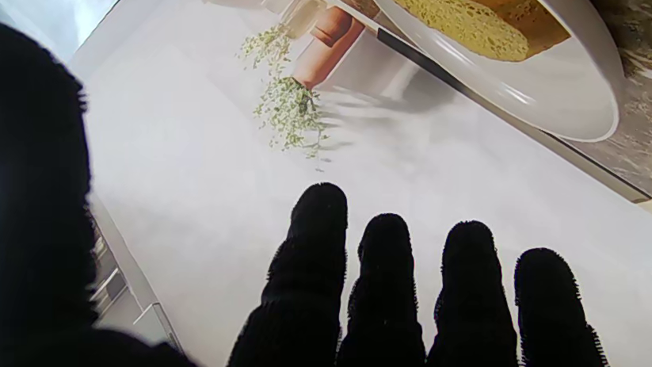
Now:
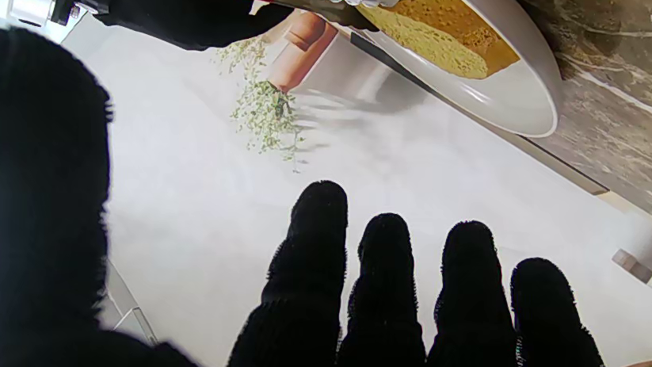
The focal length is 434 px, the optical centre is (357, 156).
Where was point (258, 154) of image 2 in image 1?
[281, 152]
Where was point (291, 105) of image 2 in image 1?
[316, 101]
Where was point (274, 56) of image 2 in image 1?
[299, 52]
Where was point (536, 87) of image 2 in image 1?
[594, 82]
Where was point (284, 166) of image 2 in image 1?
[307, 164]
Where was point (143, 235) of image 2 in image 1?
[163, 229]
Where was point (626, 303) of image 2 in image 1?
out of view
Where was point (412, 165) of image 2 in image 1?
[439, 166]
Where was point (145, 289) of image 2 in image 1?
[164, 285]
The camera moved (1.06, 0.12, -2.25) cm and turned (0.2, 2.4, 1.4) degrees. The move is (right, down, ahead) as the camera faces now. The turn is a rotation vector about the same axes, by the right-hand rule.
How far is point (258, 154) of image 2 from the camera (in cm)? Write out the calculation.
In image 1: (281, 152)
Lens distortion: small
With the camera's turn undone = (281, 152) rotated by (-0.2, -2.4, -1.4) degrees = (262, 156)
Shift in x = 262 - 258 = 4 px, too small to triangulate
Depth by eye ≈ 82.0 cm
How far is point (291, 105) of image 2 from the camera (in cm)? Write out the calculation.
In image 1: (316, 101)
Lens distortion: small
With the camera's turn undone = (316, 101) rotated by (-0.2, -2.4, -1.4) degrees = (296, 104)
Shift in x = 296 - 291 = 5 px, too small to triangulate
Depth by eye ≈ 82.8 cm
